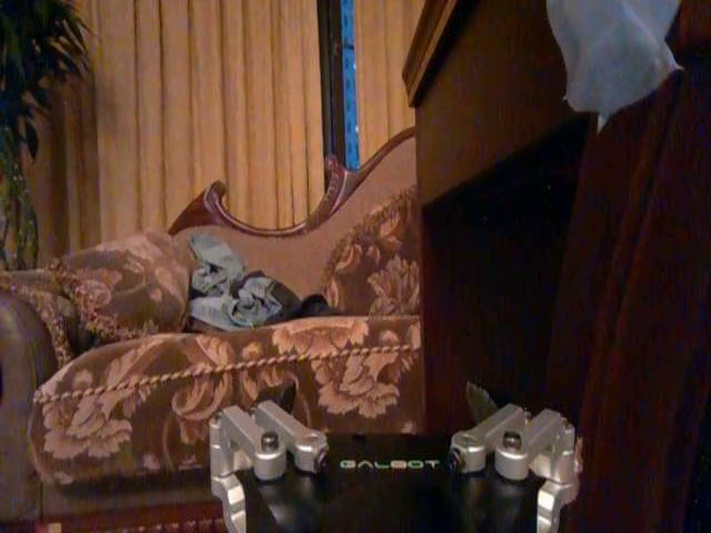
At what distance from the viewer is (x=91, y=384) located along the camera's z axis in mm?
812

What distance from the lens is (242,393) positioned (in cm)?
81.9

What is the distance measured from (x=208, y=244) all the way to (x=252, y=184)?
0.833m

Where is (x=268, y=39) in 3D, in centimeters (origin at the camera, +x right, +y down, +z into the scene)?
(-59.9, -117.1, 238.8)

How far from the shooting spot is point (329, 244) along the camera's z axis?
5.779 feet

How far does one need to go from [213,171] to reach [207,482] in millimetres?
1844

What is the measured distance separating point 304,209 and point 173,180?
0.879m

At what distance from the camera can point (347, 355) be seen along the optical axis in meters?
0.845

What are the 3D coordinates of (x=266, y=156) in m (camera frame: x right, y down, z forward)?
(-0.614, -0.589, 2.396)

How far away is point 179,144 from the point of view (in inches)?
93.34

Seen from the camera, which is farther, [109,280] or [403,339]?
[109,280]

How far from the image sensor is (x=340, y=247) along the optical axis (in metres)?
1.519

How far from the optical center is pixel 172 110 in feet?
7.713

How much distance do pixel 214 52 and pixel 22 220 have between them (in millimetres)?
1286

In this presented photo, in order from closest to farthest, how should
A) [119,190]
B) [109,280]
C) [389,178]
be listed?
[109,280] → [389,178] → [119,190]

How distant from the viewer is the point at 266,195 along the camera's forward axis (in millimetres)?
2411

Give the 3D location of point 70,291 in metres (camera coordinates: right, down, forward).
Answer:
(-0.751, 0.034, 0.935)

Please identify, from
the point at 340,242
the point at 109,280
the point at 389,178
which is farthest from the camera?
the point at 389,178

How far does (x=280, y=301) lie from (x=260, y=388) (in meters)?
0.693

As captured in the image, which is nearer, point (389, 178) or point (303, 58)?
point (389, 178)

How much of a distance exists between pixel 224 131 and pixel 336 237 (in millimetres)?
1137

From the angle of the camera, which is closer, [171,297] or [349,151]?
[171,297]

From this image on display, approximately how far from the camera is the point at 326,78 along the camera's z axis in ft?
7.881
